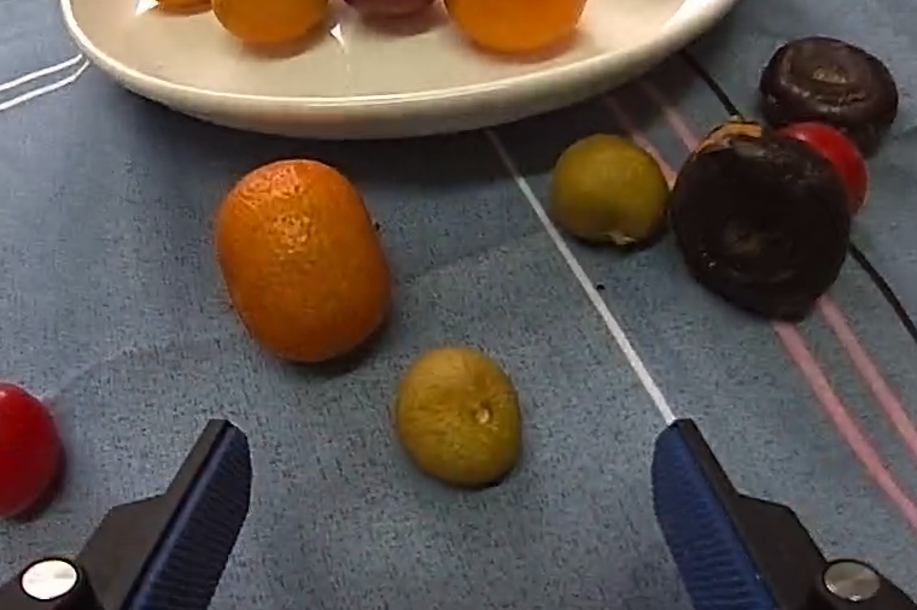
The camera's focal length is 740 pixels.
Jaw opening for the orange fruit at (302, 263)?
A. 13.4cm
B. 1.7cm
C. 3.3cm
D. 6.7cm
C.
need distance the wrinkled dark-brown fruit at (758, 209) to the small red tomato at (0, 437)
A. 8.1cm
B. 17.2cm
B.
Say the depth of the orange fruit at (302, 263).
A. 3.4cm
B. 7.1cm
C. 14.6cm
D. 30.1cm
C.
